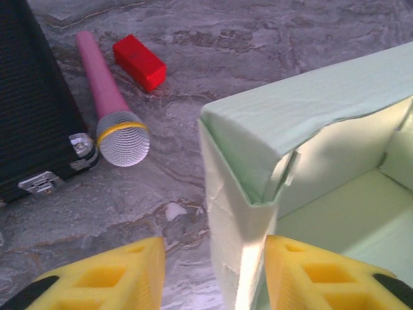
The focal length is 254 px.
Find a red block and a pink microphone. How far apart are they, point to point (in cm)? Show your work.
Red block: pixel (139, 60), depth ≈ 29.1 cm
Pink microphone: pixel (104, 97), depth ≈ 26.3 cm
Difference in the image plane ≈ 5.6 cm
Depth difference = 29.1 − 26.3 = 2.8 cm
Distance = √(difference in the image plane² + depth difference²) = √(5.6² + 2.8²) = 6.3 cm
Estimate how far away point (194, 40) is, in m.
0.356
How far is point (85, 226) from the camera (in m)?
0.249
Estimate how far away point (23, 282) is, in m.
0.224
